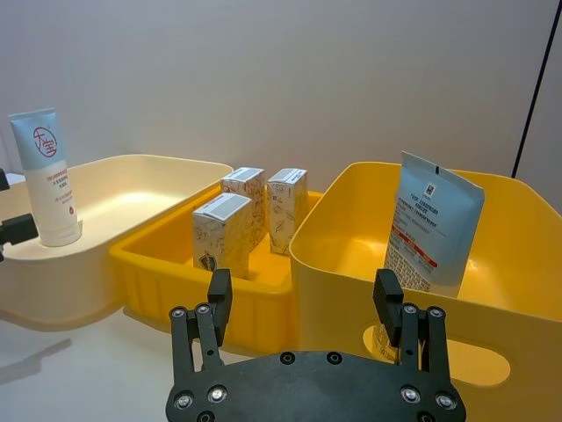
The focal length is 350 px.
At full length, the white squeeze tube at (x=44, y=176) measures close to 175 millimetres.
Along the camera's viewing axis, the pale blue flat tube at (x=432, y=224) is 206 millimetres out.
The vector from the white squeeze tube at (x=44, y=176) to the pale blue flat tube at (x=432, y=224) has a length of 444 millimetres.
